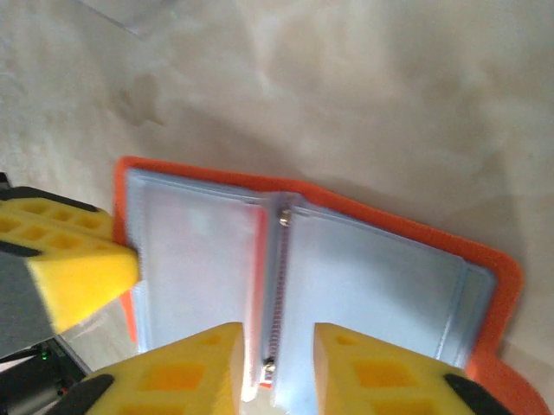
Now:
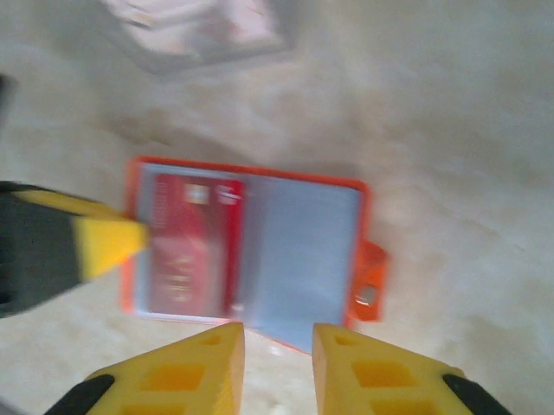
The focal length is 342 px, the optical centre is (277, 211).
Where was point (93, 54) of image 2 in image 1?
[82, 9]
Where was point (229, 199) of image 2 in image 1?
moved
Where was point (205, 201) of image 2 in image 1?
moved
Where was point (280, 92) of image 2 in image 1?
[284, 26]
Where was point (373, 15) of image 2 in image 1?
out of view
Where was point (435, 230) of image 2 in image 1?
out of view
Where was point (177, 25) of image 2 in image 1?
out of view
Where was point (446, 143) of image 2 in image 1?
out of view
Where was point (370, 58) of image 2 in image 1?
out of view
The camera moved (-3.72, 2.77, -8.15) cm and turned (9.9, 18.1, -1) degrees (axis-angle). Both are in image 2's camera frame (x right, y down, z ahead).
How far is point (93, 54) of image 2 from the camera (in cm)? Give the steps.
Match in image 1: (82, 9)
Lens distortion: small
Without the rotation = (82, 9) rotated by (-9.9, -18.1, 1) degrees = (-64, 36)
Disparity in x = -64 - 93 = -157 px
Pixels from centre = -64 - 277 = -341 px
Depth = (focal length × move right - pixels from centre × move ahead) / disparity = (342 × (-3.72) - (-341) × (-8.15)) / (-157) = (-1272.24 - 2779.15) / (-157) = -4051.39 / (-157) = 25.8 cm
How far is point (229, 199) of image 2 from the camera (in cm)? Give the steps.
Match in image 1: it moved, so can't triangulate
Depth by eye ≈ 19.9 cm
